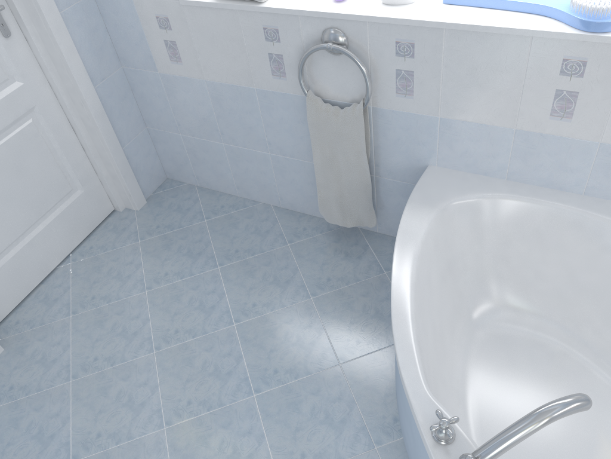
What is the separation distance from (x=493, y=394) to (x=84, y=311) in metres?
1.69

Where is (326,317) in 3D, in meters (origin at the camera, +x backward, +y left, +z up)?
(-2.12, -0.08, -0.35)

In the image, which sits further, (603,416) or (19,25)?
(19,25)

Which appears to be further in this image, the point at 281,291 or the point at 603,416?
the point at 281,291

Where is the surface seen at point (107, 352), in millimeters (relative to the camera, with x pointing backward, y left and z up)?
(-2139, 802, -498)

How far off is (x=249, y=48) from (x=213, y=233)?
91cm

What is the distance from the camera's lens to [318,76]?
77.2 inches

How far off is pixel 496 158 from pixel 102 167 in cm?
180

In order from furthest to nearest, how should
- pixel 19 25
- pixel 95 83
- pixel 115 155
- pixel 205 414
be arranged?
pixel 115 155
pixel 95 83
pixel 19 25
pixel 205 414

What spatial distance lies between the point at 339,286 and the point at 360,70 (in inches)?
34.5

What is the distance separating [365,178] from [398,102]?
1.19 feet

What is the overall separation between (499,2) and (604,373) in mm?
1259

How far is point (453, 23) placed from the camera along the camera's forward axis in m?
1.59

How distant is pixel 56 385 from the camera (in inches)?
81.1

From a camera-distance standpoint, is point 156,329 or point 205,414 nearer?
point 205,414

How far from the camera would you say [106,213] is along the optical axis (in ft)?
8.91

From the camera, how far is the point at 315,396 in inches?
74.4

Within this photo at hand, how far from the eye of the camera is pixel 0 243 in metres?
2.23

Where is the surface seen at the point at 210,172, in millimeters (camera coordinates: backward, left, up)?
(-2682, 479, 289)

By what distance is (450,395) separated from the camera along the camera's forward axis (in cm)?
177

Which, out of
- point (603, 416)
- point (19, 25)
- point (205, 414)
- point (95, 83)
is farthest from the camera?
point (95, 83)

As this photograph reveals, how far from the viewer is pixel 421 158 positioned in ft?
6.58

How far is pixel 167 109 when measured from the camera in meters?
2.50
